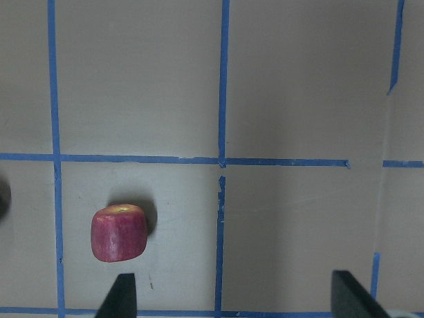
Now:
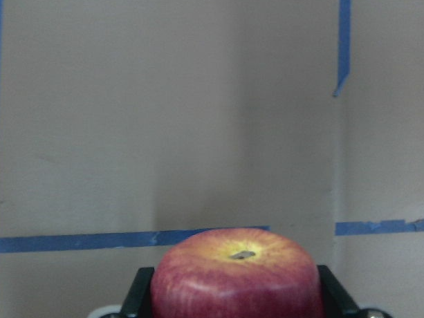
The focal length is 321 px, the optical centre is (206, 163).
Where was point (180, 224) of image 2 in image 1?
[304, 157]
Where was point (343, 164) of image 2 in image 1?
[390, 130]
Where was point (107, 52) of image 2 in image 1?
[274, 75]
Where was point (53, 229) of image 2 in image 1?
[248, 157]
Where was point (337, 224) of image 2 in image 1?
[383, 161]
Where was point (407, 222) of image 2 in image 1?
[423, 162]
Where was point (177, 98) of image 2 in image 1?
[306, 97]
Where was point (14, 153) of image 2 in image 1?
[233, 123]
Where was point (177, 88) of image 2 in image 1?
[306, 91]
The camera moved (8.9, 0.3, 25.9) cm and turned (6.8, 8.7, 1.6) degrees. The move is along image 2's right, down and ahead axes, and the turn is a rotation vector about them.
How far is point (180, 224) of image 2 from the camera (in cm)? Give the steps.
In image 1: (304, 157)
Lens distortion: small
Corrected for the turn = (304, 157) rotated by (-6.8, -8.7, -1.6) degrees = (253, 193)
Parallax in x = 253 - 180 = 73 px
Pixels from centre = 253 - 206 = 47 px
Depth = (focal length * move right - pixels from centre * move ahead) / parallax = (321 * 8.9 - 47 * 25.9) / 73 = (2856.9 - 1217.3) / 73 = 1639.6 / 73 = 22.5 cm
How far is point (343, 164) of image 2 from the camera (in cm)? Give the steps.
In image 1: (390, 130)
Lens distortion: small
Corrected for the turn = (390, 130) rotated by (-6.8, -8.7, -1.6) degrees = (329, 165)
Parallax in x = 329 - 343 = -14 px
Pixels from centre = 329 - 206 = 123 px
Depth = (focal length * move right - pixels from centre * move ahead) / parallax = (321 * 8.9 - 123 * 25.9) / (-14) = (2856.9 - 3185.7) / (-14) = -328.8 / (-14) = 23.5 cm
